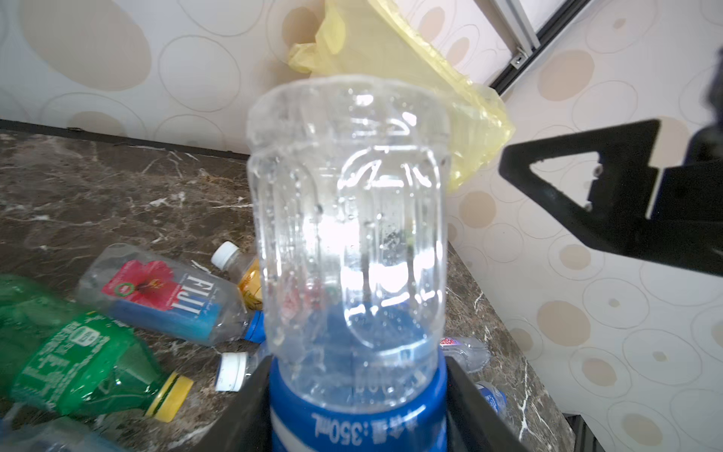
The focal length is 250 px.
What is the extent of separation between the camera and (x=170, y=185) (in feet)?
1.137

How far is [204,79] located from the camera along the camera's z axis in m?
0.372

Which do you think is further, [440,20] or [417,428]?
[440,20]

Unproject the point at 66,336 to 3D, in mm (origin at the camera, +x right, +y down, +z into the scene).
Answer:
(-203, 72, 175)

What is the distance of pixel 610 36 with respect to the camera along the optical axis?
542 millimetres

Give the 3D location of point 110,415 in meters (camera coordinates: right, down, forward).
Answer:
(-0.202, 0.144, 0.206)

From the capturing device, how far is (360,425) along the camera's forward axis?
0.211ft

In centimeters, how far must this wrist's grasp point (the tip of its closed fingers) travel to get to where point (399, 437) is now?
3.0

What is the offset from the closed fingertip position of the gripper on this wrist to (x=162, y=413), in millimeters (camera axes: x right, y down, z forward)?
(-152, 85, 102)

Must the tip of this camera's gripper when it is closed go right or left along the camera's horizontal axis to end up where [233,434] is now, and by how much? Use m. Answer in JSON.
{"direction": "left", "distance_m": 0.029}

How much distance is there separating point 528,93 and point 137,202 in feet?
2.764

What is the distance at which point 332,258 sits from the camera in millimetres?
70

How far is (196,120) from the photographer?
40.9 cm

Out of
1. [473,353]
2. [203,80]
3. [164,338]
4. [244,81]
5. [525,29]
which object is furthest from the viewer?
[525,29]

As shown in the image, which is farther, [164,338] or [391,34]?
[164,338]

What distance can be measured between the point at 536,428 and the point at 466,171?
0.520 metres

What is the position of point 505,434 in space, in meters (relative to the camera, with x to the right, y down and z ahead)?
(0.035, 0.047, 0.061)

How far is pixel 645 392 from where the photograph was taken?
53.1 centimetres

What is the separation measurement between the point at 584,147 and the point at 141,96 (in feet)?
1.608

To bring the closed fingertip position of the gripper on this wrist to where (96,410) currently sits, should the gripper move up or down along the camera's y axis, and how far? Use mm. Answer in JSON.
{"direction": "down", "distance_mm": 72}

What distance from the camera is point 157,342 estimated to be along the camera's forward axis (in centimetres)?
24.8

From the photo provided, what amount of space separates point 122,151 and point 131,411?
11.60 inches

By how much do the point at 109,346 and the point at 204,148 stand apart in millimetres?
340

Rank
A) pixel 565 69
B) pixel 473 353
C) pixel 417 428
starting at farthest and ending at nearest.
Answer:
pixel 565 69 → pixel 473 353 → pixel 417 428

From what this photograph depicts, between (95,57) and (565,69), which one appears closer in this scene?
(95,57)

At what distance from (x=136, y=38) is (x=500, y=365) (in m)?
0.789

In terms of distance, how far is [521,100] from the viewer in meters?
0.662
